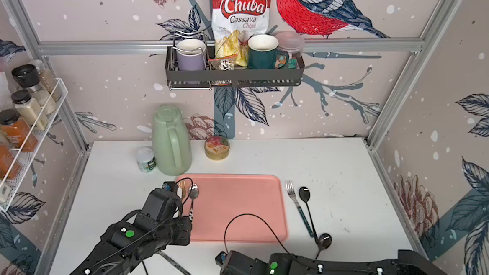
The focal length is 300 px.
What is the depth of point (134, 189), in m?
1.10
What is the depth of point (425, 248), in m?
0.99
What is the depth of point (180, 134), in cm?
100.3
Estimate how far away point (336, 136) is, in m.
1.29
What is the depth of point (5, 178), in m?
0.66
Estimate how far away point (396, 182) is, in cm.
113.8
